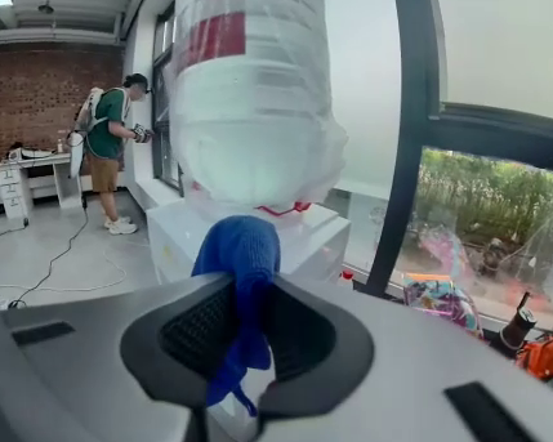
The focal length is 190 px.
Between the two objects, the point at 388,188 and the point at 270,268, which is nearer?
the point at 270,268

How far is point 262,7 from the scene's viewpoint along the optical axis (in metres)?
0.14

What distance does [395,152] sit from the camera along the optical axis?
0.63m

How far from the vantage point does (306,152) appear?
0.23m

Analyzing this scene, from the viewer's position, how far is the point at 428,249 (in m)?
0.74

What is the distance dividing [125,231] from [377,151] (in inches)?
87.71

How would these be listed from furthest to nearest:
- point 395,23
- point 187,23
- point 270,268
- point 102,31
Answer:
1. point 102,31
2. point 395,23
3. point 187,23
4. point 270,268

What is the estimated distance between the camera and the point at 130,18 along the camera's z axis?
4.295 ft

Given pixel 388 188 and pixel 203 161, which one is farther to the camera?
pixel 388 188

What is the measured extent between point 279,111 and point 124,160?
343.9cm

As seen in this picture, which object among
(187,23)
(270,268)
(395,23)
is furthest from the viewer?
(395,23)

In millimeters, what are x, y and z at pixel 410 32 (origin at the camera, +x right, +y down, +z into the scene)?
(450, -553, 374)

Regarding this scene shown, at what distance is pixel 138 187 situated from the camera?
2.03m

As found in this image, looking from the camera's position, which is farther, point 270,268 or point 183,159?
point 183,159

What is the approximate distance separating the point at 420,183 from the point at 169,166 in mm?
2496

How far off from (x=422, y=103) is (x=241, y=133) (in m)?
0.60

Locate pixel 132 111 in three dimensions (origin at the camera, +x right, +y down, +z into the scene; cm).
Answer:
(-177.1, -127.4, 174.9)

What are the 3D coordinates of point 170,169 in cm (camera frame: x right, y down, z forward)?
(-133.2, -61.3, 217.7)

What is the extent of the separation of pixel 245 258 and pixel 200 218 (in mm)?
235

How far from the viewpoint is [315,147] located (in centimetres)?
22.5

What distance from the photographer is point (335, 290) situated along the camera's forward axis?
93 mm

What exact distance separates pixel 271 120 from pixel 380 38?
0.74 metres

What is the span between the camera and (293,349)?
0.294 feet
